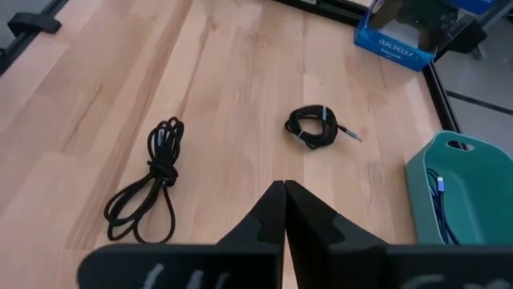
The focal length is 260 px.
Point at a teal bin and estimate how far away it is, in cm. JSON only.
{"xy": [474, 168], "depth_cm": 42.2}
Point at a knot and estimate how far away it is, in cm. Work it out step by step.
Location: (161, 168)
Endpoints: (154, 160), (174, 183)
Size in pixels = sqrt((174 - 154)^2 + (183 - 160)^2) = 30 px
Real size: about 3.5 cm
Depth = focal length * real size / size in pixels = 260 * 3.5 / 30 = 30.3 cm
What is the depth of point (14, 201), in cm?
26.8
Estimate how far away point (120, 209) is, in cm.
28.7
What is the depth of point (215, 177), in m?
0.336
